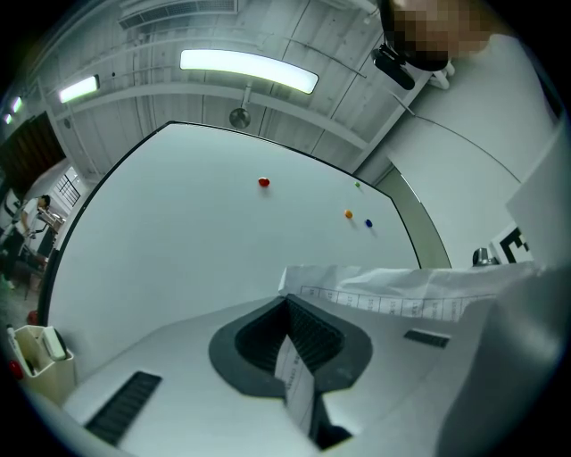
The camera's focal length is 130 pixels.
Compare the surface at (182,163) with the surface at (385,229): which one is closer to the camera?
[A] the surface at (385,229)
[B] the surface at (182,163)
B
Compare the surface at (338,247) with the surface at (228,266): which one is closer to the camera?
[A] the surface at (228,266)
[B] the surface at (338,247)
A
Compare the surface at (234,107) with the surface at (177,247): which one is closer to the camera?
[A] the surface at (234,107)
[B] the surface at (177,247)
B
How far off is the surface at (233,217) from whoever took this picture?
[A] 38 centimeters
[B] 27 centimeters
B
